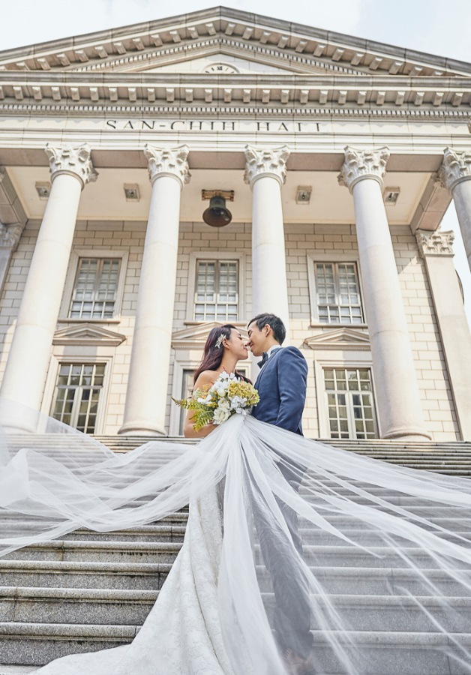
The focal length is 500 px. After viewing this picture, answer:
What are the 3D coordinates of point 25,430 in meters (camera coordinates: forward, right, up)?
(4.15, -1.75, -0.77)

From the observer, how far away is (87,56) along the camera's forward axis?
1795 centimetres

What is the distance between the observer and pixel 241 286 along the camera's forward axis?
1977 cm

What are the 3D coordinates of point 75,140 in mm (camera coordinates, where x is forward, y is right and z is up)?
(16297, -5245, 6448)

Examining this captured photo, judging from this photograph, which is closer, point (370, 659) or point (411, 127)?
point (370, 659)

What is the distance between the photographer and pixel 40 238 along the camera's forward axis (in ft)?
47.2

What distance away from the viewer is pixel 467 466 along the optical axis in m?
8.27

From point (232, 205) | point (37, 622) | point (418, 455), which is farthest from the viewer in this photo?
point (232, 205)

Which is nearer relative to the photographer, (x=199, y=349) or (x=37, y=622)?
(x=37, y=622)

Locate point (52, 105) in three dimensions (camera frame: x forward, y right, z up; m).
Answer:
(16.73, -6.14, 7.81)

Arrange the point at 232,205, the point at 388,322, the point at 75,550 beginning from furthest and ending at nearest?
the point at 232,205 > the point at 388,322 > the point at 75,550

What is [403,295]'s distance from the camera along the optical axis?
63.1 feet

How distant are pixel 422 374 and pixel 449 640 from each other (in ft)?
54.3

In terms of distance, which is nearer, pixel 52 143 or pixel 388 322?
pixel 388 322

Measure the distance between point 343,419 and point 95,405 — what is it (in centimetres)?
893

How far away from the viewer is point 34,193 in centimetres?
1947

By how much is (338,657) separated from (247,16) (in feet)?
69.1

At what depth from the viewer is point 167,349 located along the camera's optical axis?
13.2 meters

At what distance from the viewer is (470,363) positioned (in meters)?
17.9

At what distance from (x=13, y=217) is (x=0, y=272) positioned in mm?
2382

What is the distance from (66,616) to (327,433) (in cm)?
1428

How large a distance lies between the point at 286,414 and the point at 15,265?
1892 cm

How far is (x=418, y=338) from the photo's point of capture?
18562 mm
